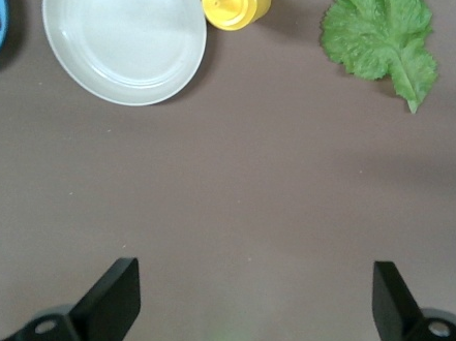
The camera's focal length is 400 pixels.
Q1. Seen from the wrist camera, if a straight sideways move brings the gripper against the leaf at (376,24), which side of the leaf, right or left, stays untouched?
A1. right

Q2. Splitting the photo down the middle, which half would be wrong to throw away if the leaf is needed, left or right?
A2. right

